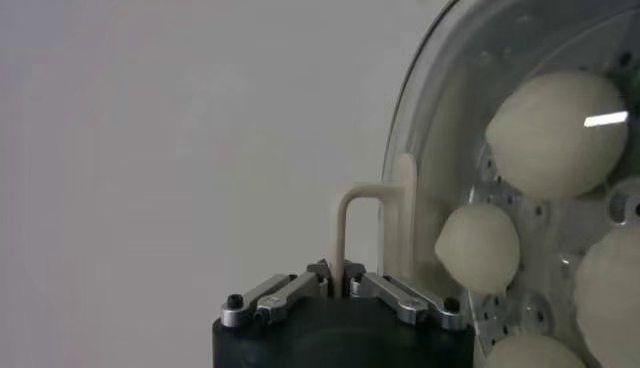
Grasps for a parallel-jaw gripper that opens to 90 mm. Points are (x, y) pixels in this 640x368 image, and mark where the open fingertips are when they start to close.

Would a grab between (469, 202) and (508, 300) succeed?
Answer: Yes

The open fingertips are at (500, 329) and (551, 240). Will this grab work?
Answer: No

